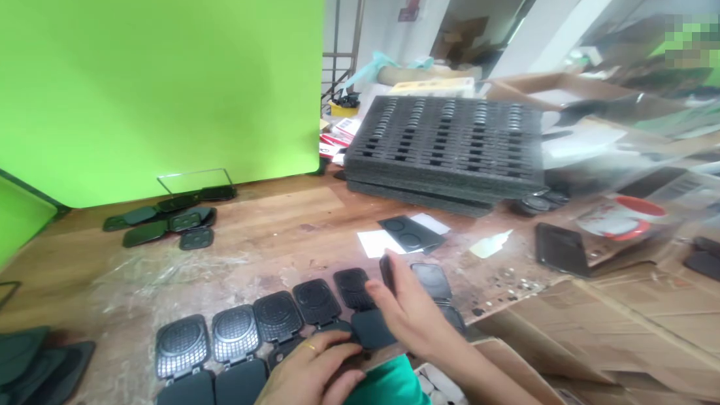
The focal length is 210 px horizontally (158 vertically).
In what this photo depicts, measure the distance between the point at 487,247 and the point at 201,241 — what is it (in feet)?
1.844

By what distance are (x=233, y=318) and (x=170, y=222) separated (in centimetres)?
30.2

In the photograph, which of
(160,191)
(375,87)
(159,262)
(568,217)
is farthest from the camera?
(375,87)

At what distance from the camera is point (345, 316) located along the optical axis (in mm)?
298

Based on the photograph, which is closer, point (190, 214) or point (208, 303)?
point (208, 303)

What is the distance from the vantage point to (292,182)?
59.2 centimetres

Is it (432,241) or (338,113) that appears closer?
(432,241)

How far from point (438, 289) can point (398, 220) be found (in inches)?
8.12

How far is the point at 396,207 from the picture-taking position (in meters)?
0.562

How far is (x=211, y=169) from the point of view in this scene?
0.473 meters

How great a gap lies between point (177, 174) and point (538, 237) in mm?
855

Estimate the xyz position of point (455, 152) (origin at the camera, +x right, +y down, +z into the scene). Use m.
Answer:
(0.175, -0.123, 0.436)

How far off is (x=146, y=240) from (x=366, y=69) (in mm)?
1010

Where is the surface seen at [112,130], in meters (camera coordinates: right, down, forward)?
(-0.491, -0.191, 0.357)

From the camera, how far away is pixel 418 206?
1.888 ft

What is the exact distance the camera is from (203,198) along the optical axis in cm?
47.6

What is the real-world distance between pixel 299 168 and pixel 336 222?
25.8 centimetres

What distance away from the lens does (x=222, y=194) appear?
1.589 ft

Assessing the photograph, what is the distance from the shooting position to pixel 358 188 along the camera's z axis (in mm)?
562

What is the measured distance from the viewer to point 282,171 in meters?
0.574

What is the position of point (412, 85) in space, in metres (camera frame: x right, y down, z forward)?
(0.158, -0.484, 0.725)

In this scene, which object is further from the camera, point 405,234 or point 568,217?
point 568,217

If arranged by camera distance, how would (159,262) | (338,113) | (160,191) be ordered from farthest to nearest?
(338,113)
(160,191)
(159,262)
